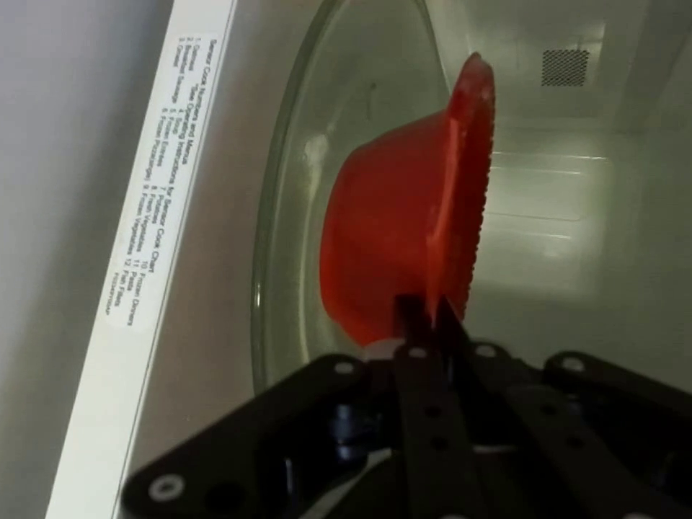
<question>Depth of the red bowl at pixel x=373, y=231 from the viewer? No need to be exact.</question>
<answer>18 cm</answer>
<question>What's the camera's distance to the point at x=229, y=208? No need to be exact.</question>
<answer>23 cm</answer>
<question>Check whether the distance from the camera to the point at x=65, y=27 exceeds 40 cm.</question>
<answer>no</answer>
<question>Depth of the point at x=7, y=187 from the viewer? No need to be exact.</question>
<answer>19 cm</answer>
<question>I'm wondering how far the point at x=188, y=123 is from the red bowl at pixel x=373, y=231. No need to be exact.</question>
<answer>9 cm</answer>
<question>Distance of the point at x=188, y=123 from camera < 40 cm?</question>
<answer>yes</answer>
